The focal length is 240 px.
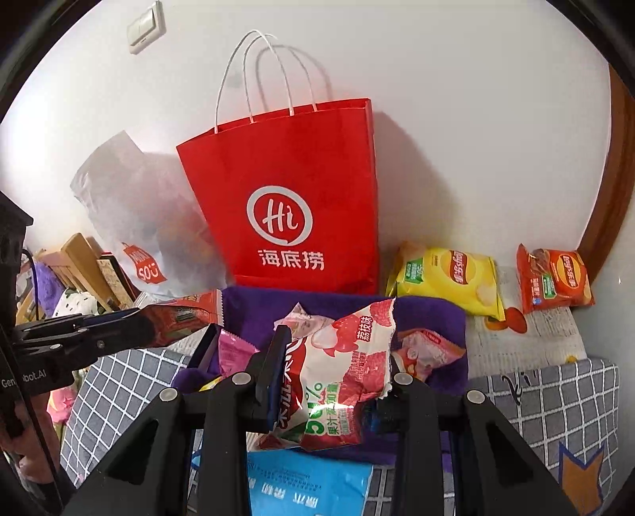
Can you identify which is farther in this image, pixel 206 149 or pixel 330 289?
pixel 330 289

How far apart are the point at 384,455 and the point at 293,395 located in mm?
174

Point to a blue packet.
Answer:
[310,484]

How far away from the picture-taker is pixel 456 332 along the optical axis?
26.0 centimetres

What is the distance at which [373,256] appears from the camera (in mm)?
290

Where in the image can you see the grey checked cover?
[556, 401]

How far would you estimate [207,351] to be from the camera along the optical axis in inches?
12.02

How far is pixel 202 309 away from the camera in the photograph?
13.3cm

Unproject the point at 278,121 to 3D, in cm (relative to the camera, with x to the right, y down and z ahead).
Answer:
(-4.2, -14.1, 19.8)

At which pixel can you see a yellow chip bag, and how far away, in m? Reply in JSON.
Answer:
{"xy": [449, 278], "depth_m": 0.323}

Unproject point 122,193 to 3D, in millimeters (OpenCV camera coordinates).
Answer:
(-281, -107, 245)

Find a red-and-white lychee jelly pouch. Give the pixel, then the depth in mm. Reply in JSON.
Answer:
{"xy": [345, 365], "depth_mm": 77}

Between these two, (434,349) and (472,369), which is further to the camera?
(472,369)

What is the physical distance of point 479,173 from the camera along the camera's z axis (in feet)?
0.933

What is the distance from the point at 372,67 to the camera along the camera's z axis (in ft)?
0.719

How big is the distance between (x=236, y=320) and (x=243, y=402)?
1.001 feet

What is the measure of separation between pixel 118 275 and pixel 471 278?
0.962 m

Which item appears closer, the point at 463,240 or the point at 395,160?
the point at 395,160

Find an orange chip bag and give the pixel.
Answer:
(552,278)

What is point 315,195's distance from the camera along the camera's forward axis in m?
0.251

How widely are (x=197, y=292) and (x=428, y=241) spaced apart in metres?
0.409

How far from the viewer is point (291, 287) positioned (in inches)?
14.24
